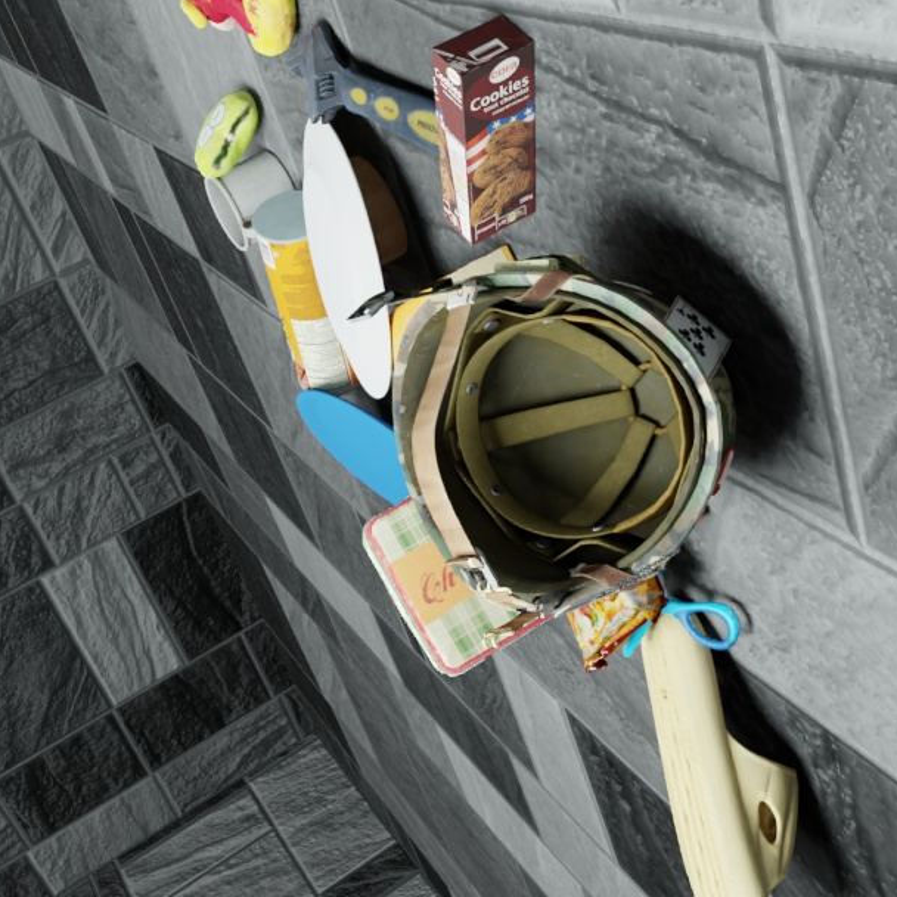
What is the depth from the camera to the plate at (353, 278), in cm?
113.8
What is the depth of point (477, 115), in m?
0.826
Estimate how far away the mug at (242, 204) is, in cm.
136.3
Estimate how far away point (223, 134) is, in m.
1.316
